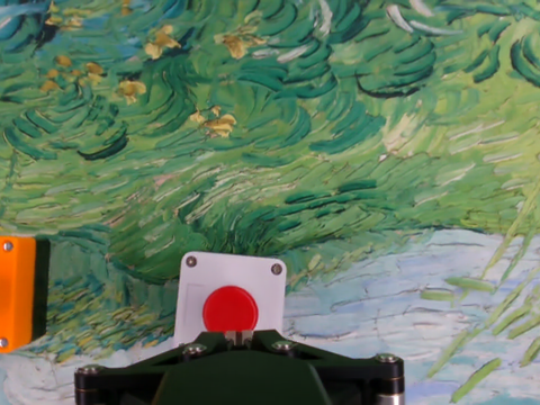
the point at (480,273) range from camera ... 42.3 centimeters.
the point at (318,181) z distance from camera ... 42.0 centimeters.
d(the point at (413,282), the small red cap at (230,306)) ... 17.6 centimeters.
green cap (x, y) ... Not in the image.
